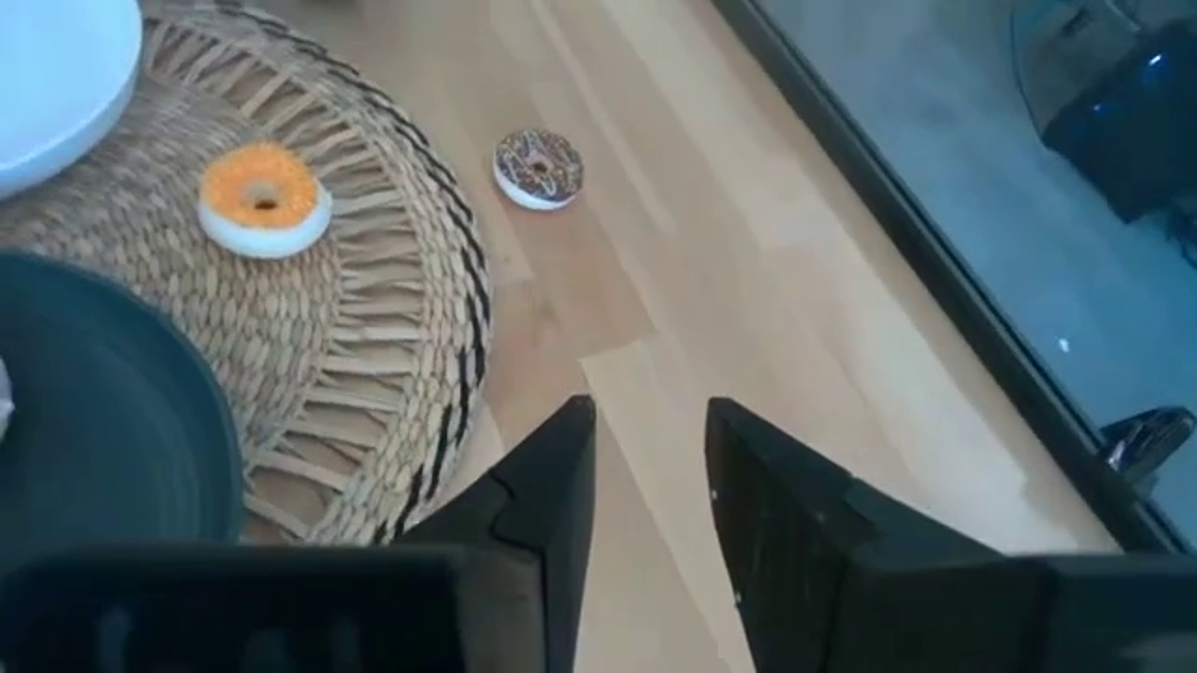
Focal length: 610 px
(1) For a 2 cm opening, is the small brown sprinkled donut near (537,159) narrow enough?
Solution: no
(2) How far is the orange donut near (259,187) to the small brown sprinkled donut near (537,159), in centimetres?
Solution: roughly 13.3 cm
